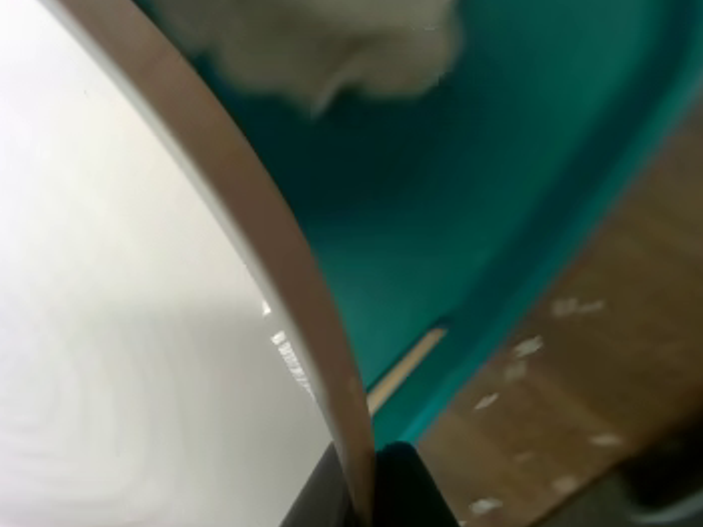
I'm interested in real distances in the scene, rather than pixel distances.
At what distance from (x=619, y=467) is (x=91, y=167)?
0.699 feet

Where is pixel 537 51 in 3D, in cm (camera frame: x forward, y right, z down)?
(19.1, 5.6, -6.4)

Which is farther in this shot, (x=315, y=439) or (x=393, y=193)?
(x=393, y=193)

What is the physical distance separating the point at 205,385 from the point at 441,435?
0.16 meters

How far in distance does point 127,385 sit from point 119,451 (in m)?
0.02

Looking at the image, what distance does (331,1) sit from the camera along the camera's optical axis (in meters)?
0.19

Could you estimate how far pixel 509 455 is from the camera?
249mm

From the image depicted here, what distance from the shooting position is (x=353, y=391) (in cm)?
8.6

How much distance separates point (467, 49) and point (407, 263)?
74 millimetres

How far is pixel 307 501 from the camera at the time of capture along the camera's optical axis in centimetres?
7.5

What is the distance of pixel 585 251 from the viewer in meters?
0.21

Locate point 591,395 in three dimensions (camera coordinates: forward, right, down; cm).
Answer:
(23.2, 8.6, 4.7)

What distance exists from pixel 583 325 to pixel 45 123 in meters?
0.18

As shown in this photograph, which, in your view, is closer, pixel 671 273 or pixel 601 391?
pixel 671 273

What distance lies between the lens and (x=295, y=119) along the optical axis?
21.6cm

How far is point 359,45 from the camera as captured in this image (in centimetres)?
19.9

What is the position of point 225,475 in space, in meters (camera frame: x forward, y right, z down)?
(0.119, -0.023, 0.038)

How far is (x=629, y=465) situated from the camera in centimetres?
23.3

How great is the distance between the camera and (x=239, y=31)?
204mm

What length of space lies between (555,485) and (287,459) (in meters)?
0.17

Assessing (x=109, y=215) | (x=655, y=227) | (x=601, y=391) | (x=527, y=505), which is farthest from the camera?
(x=527, y=505)

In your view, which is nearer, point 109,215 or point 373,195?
point 109,215

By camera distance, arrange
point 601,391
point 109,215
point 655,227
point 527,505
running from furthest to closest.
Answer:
point 527,505 → point 601,391 → point 655,227 → point 109,215
